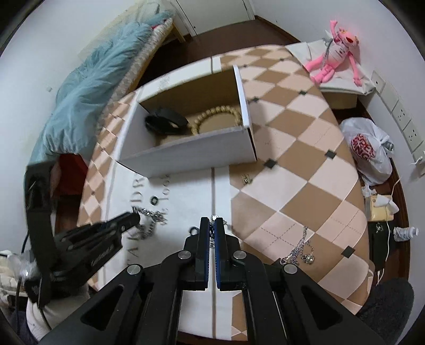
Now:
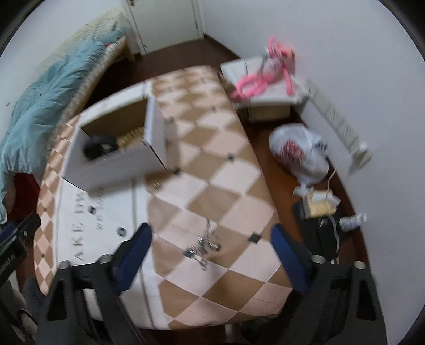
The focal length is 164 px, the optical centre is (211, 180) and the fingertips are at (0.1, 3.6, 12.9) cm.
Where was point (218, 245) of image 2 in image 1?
[311, 257]
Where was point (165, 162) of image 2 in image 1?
[255, 151]
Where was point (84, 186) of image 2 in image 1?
[144, 171]
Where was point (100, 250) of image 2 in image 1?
[161, 249]
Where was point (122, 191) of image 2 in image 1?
[197, 181]
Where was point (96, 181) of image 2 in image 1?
[163, 166]
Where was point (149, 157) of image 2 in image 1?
[241, 142]
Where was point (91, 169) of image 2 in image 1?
[158, 151]
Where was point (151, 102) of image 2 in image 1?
[237, 74]
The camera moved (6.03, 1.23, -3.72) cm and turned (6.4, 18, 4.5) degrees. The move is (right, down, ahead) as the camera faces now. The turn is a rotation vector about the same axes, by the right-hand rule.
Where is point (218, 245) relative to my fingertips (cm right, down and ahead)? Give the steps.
Same point in image 1: (311, 257)
Lens distortion: too large to triangulate
Depth by eye ≈ 19.5 cm
Right of the camera ≈ 0.9 cm
Down from the camera ≈ 8.1 cm
From the fingertips = (right, down, depth) − fingertips = (0.9, 8.1, 19.5) − (0.1, 3.6, 12.9) = (0.8, 4.5, 6.6) cm
Is that point where the fingertips would close? no
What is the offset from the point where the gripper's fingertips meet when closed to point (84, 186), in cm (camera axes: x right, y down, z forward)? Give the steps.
Same point in image 1: (144, 171)
Lens distortion: too large to triangulate
Depth by eye ≈ 23.4 cm
Right of the camera ≈ -23.2 cm
Down from the camera ≈ 1.2 cm
From the fingertips = (right, down, depth) − fingertips = (-23.2, 1.2, 23.4) − (0.1, 3.6, 12.9) = (-23.3, -2.4, 10.5) cm
Is that point where the fingertips would close? no
